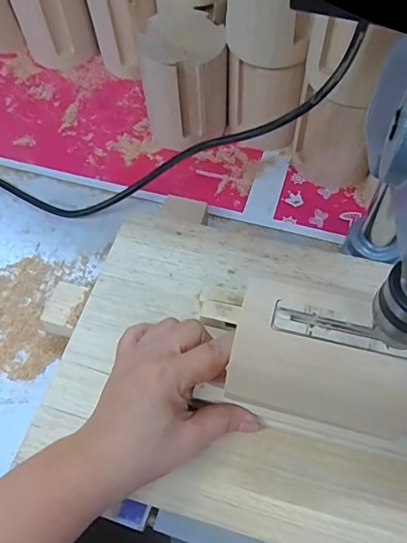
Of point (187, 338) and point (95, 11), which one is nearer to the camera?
point (187, 338)

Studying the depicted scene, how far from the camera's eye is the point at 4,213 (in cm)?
44.9

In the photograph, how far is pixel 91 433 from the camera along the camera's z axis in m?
0.267

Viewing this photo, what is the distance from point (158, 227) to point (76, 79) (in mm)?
262

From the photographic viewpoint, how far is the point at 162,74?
41.1 cm

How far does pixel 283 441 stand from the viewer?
0.992 feet

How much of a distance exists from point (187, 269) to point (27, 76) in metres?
0.344

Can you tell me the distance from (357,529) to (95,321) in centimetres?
22.2

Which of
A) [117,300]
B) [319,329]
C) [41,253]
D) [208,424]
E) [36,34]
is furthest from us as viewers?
[36,34]

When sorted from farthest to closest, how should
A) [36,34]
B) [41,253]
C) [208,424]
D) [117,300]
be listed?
[36,34]
[41,253]
[117,300]
[208,424]

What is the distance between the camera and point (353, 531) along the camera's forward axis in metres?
0.277

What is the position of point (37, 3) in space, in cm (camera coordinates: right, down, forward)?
(-17.2, -27.8, 49.7)

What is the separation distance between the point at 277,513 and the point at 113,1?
47.1 centimetres

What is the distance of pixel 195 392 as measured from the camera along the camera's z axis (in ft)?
1.016

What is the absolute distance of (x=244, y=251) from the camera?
380mm

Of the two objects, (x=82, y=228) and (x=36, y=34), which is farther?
(x=36, y=34)

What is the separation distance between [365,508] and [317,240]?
0.219m

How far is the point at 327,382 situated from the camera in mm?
256

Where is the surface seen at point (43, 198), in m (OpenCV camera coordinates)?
(-0.153, -0.070, 0.457)

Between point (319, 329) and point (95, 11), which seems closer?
point (319, 329)

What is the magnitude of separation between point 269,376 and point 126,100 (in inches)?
14.99

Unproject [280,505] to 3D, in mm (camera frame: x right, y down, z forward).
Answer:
(47, 143, 286)

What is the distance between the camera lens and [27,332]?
1.251 feet
